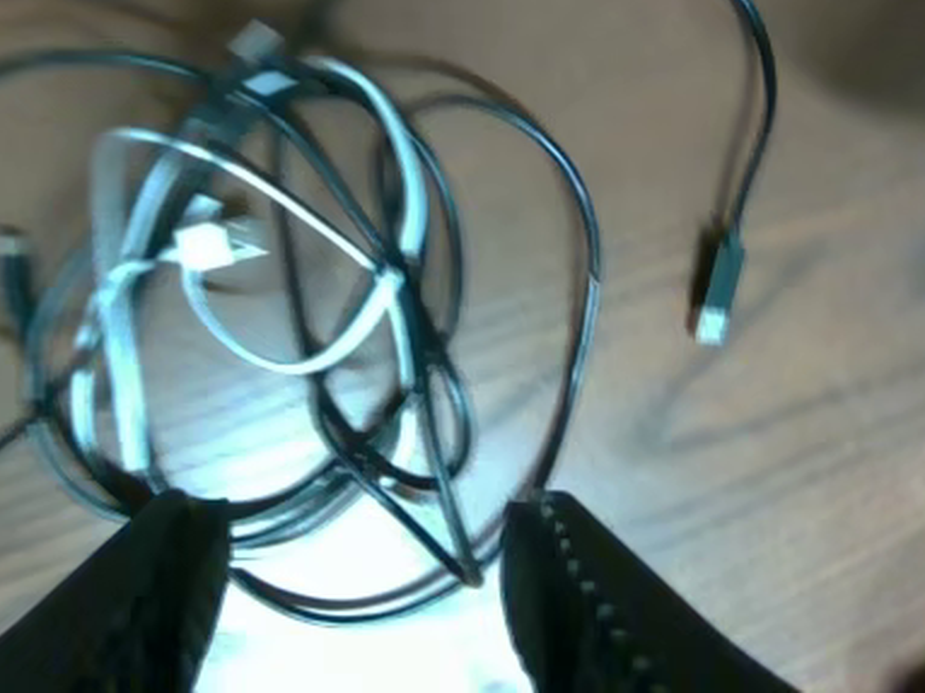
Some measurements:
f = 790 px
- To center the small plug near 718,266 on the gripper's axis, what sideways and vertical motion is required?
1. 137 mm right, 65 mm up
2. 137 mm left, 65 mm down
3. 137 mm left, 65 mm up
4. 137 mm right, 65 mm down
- 4.
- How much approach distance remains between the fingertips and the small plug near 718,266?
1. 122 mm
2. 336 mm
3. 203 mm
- 3.
